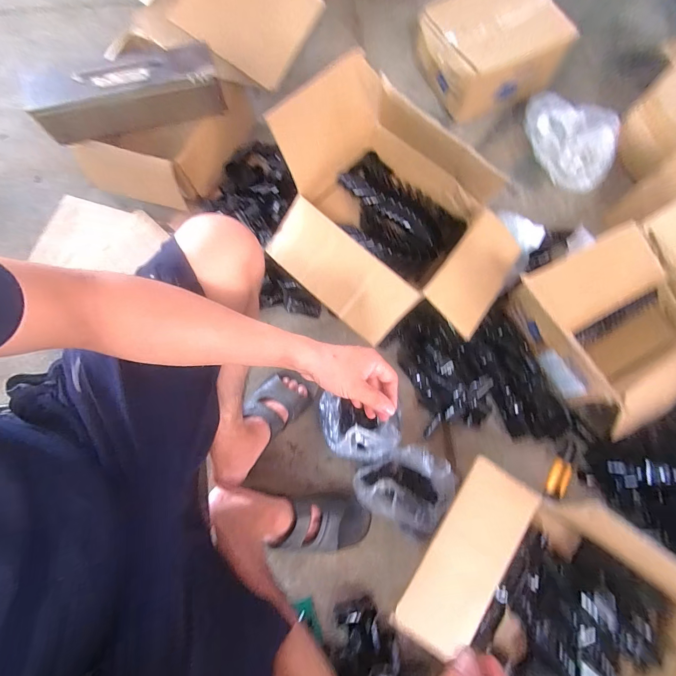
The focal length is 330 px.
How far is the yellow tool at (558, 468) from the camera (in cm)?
70.9
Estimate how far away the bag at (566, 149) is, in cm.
86.0
